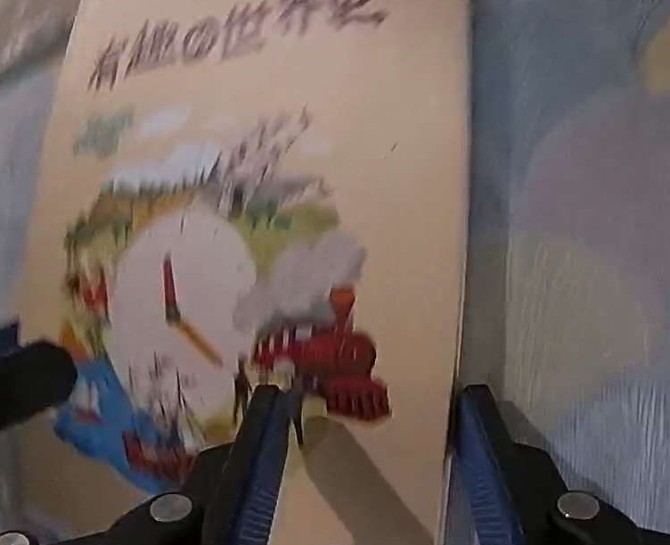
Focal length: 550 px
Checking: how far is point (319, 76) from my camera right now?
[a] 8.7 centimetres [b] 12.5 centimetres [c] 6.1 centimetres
[b]
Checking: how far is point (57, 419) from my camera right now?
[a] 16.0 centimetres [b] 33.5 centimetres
[a]
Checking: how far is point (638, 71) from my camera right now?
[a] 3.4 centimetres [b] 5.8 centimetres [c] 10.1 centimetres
[c]
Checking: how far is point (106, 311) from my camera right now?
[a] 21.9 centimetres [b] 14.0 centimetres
[b]
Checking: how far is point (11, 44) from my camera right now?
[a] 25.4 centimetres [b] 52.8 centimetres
[a]
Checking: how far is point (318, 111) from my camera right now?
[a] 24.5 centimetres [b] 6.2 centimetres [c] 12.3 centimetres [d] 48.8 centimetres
[c]
